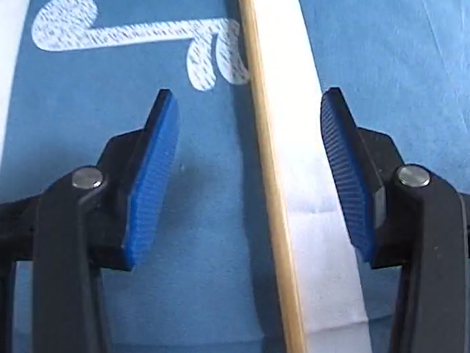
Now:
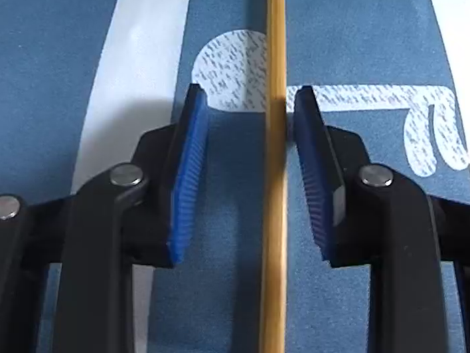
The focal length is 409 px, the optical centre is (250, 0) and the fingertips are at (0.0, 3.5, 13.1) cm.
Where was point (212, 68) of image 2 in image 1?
[45, 22]
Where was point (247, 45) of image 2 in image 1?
[71, 4]
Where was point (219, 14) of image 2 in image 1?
out of view
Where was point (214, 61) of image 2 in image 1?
[47, 17]
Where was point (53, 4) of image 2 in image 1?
out of view
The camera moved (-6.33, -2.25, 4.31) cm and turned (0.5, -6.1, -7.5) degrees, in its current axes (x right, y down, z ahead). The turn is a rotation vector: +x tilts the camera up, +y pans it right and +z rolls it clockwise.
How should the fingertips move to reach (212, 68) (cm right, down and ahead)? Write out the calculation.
In image 1: (45, 22)
Lens distortion: too large to triangulate
Depth by eye ≈ 13.8 cm
Right of the camera = (x − centre x) × depth ÷ focal length = (212 − 250) × 13.8 ÷ 409 = -1.3 cm
Down from the camera = (y − centre y) × depth ÷ focal length = (68 − 0) × 13.8 ÷ 409 = 2.3 cm
Offset = (right, down, depth) − fingertips = (-1.3, 2.3, 13.8) − (0.0, 3.5, 13.1) = (-1.3, -1.2, 0.7) cm
If I closed now, would that point be between the fingertips? maybe
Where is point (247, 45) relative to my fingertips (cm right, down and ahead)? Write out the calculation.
In image 1: (71, 4)
Lens distortion: too large to triangulate
Depth by eye ≈ 14.5 cm
Right of the camera = (x − centre x) × depth ÷ focal length = (247 − 250) × 14.5 ÷ 409 = -0.1 cm
Down from the camera = (y − centre y) × depth ÷ focal length = (45 − 0) × 14.5 ÷ 409 = 1.6 cm
Offset = (right, down, depth) − fingertips = (-0.1, 1.6, 14.5) − (0.0, 3.5, 13.1) = (-0.1, -1.9, 1.4) cm
If I closed now, would that point be between the fingertips? no
